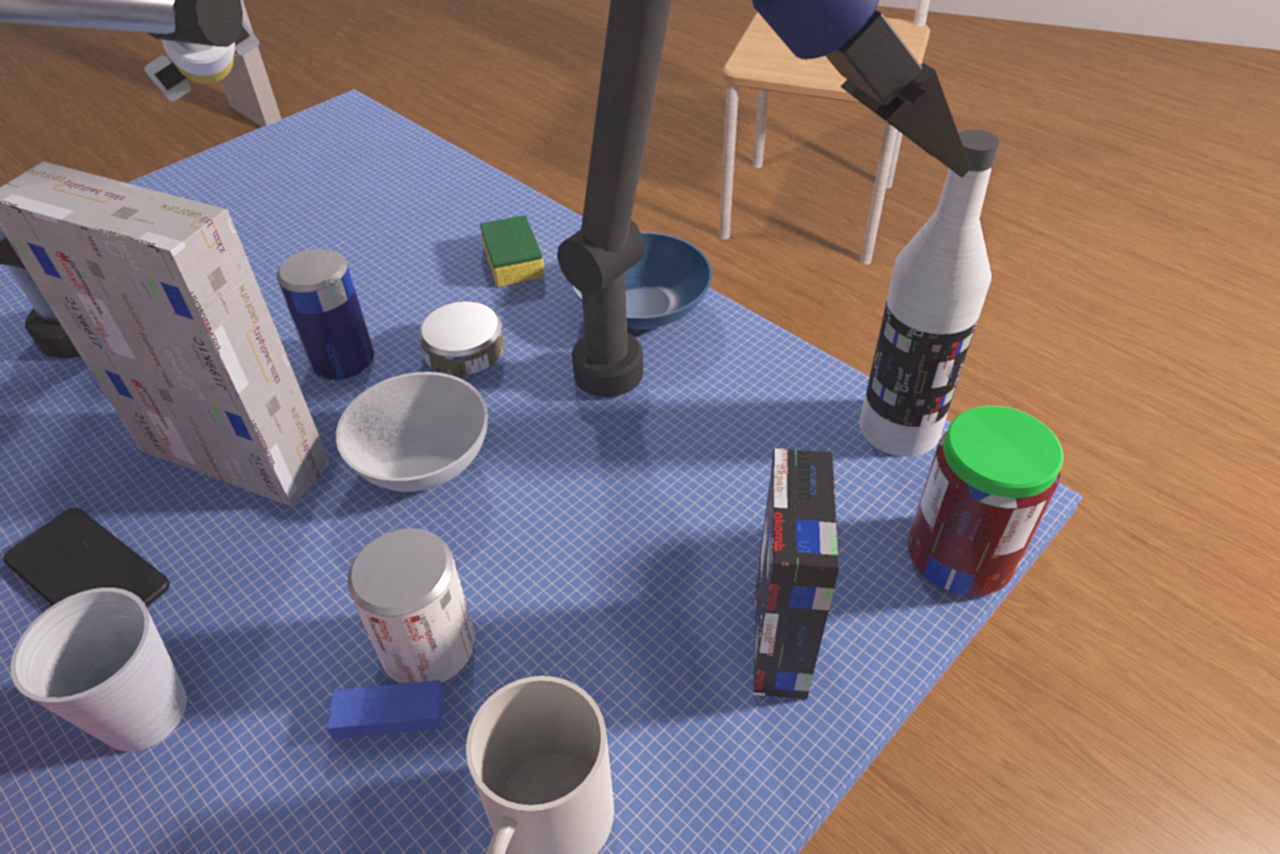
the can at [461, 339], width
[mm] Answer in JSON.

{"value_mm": 81}

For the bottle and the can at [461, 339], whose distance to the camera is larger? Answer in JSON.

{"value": "can"}

